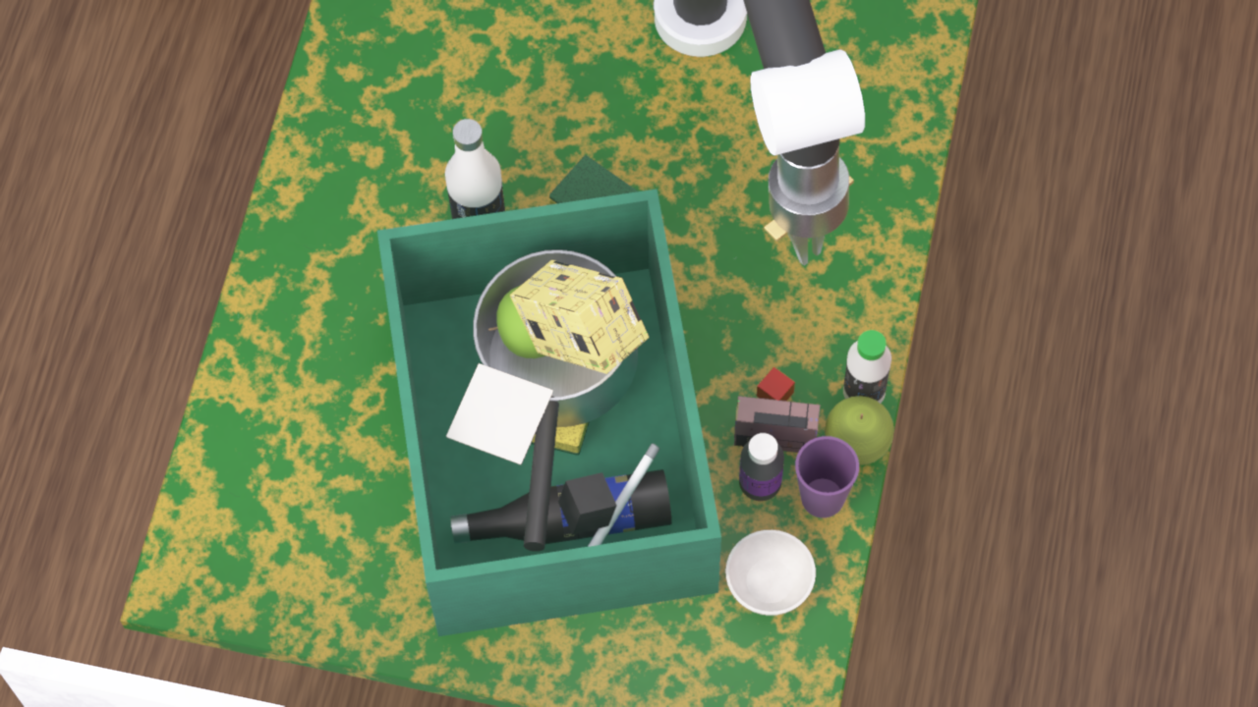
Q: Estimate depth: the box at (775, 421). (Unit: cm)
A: Close to 296 cm.
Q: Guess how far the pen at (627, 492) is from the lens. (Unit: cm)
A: Somewhere near 293 cm.
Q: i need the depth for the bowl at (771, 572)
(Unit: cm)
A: Estimated at 296 cm.
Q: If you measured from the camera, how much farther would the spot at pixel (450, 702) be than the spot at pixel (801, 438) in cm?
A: Just about 84 cm.
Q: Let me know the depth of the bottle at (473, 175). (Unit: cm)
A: 297 cm.
